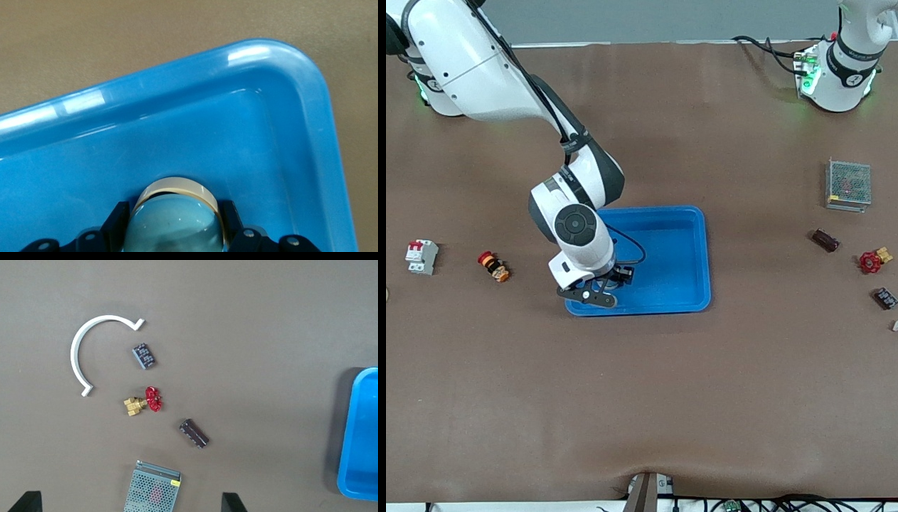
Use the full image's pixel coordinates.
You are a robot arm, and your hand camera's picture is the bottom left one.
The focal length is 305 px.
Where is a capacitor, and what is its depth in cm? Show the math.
Pixel: (146, 356)
Opposite edges: (138, 346), (150, 366)
Apparent span = √((150 − 138)² + (366 − 346)²) = 23 px
Physical span ≈ 4.7 cm
Depth = focal length × physical span / apparent span = 305 × 4.7 / 23 = 62.3 cm
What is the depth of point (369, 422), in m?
0.611
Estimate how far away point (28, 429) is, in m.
0.676
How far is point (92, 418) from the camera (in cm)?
66.1
